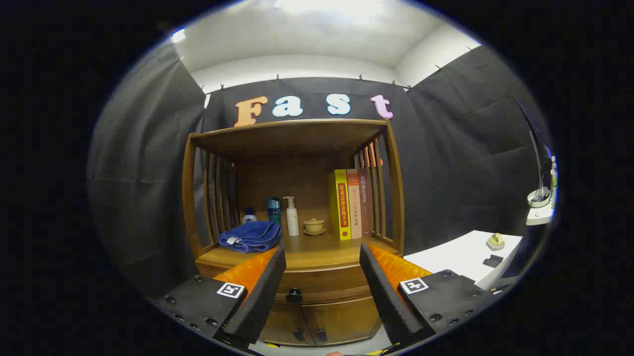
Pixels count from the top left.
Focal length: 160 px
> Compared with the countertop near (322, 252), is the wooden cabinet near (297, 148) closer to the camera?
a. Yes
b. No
b. No
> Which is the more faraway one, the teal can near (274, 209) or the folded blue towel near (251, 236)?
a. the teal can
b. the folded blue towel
a. the teal can
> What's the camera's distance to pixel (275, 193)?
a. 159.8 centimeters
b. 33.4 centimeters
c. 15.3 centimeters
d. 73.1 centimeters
d. 73.1 centimeters
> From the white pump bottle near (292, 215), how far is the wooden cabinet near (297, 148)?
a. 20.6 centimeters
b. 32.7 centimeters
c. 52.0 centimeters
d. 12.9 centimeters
b. 32.7 centimeters
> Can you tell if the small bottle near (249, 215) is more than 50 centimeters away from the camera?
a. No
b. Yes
b. Yes
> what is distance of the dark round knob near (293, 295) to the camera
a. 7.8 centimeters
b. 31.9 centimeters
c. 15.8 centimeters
b. 31.9 centimeters
